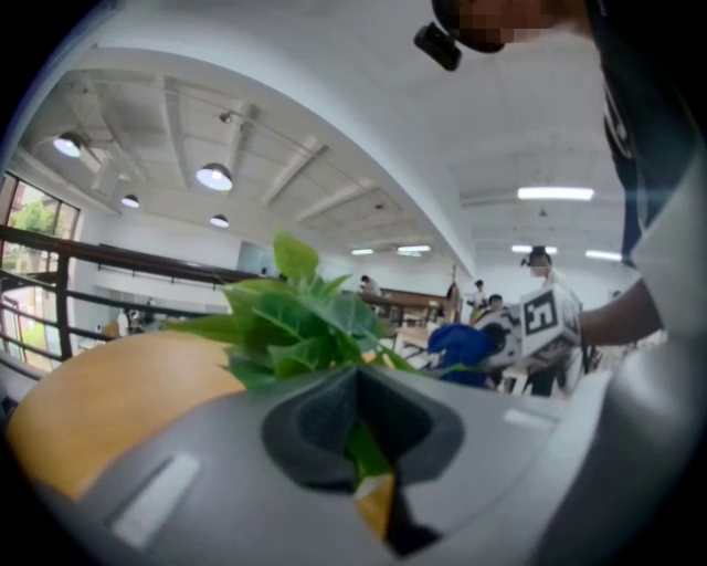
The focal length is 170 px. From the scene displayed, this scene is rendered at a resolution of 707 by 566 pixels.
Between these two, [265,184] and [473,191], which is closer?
[473,191]

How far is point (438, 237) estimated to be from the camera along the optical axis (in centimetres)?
268.2

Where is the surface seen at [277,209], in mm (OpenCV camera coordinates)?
(-3088, -2990, 5959)

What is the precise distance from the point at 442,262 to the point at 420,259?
0.913m

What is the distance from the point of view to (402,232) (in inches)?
233.07

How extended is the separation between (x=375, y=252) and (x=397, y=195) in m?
5.764

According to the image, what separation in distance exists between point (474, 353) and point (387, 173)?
1.700 m

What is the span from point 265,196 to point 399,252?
18.512 feet

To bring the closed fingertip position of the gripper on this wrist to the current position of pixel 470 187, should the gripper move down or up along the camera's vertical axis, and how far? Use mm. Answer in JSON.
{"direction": "up", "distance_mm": 2228}

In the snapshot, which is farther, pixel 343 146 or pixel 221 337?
pixel 343 146

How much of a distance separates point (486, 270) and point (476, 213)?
2463mm

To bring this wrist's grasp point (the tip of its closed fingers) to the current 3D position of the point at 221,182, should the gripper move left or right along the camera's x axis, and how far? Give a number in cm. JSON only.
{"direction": "left", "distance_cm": 187.5}

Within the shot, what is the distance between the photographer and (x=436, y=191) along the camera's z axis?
2.293 metres

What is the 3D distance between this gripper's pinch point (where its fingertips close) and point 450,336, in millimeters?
225

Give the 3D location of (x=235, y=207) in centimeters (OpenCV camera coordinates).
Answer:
(-431.9, -279.2, 494.2)

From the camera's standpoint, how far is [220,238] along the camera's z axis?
482.5 centimetres

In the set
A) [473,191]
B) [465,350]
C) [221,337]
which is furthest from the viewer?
[473,191]

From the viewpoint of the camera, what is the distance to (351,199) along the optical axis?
4420 millimetres

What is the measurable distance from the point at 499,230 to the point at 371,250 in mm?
4734

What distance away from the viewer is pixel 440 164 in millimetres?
2389

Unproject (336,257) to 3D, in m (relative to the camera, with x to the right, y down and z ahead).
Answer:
(-0.868, -1.259, 7.578)

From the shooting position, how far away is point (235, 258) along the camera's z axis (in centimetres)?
529.1

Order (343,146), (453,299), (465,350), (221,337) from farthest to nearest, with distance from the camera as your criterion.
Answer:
(453,299), (343,146), (465,350), (221,337)

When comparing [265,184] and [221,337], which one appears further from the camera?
[265,184]

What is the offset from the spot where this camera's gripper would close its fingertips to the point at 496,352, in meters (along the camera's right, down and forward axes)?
(0.224, 0.058, 0.102)

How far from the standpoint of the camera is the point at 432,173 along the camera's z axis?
7.106 feet

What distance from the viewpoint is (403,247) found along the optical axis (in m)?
6.287
